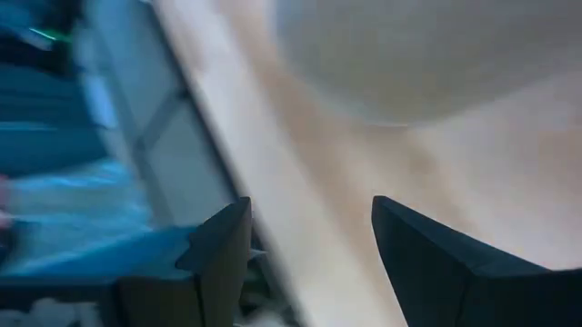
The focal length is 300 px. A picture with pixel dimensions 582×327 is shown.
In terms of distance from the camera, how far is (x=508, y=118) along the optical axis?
0.442ft

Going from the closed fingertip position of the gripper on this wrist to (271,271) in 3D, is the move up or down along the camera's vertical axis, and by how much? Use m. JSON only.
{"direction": "down", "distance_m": 0.072}

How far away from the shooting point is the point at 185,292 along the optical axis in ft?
0.17

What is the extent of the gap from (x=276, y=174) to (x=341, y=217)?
0.205ft

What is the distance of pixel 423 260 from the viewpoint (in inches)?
2.88

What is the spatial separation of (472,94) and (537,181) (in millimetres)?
48

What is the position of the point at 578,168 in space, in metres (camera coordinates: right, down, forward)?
(0.121, 0.002, 0.122)

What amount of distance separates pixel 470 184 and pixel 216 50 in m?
0.22

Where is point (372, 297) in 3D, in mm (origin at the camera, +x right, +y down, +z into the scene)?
(54, 87, 191)

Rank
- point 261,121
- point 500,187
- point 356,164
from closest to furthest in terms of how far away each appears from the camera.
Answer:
point 500,187
point 356,164
point 261,121

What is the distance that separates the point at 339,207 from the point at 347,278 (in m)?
0.05

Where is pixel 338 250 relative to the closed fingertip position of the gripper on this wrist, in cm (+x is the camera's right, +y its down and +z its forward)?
(2.4, 4.1, 9.4)

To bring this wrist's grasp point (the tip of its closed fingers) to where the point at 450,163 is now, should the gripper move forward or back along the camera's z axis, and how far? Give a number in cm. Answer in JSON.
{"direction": "forward", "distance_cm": 4.3}

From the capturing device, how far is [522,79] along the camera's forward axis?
130 mm

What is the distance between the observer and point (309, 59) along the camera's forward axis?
20.1 cm

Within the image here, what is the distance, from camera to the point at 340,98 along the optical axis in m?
0.19

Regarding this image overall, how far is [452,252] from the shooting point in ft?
0.21

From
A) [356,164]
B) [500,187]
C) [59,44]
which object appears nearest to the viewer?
[500,187]

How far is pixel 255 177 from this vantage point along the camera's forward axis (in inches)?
9.78

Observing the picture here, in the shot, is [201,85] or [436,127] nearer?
[436,127]

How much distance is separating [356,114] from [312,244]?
99 millimetres

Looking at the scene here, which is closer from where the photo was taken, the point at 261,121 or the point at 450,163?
the point at 450,163

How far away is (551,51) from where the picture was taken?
0.12 metres

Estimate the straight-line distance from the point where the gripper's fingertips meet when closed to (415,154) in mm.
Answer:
84

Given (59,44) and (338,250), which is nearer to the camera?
(338,250)

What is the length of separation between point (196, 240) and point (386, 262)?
2.34 inches

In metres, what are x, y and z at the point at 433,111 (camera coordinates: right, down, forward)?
(0.076, -0.028, 0.155)
